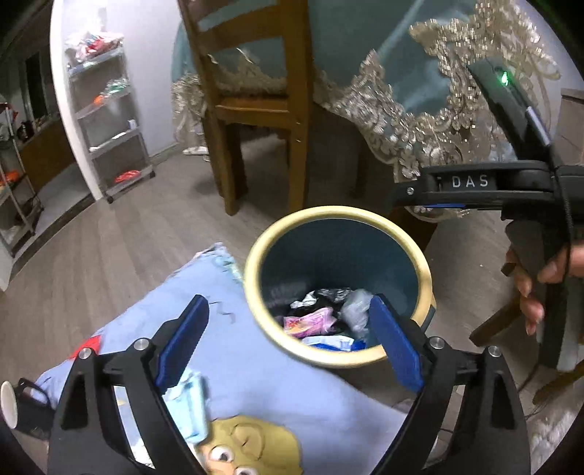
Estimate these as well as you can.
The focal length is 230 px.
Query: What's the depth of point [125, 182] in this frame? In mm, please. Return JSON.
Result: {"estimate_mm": 1010}
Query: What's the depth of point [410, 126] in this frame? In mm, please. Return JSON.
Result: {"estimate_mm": 268}
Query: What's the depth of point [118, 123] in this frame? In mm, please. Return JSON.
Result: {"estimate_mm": 893}
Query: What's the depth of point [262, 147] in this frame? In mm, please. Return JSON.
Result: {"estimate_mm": 1263}
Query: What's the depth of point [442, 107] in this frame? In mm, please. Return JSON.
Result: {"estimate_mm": 210}
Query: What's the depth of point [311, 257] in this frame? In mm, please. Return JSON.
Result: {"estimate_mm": 433}
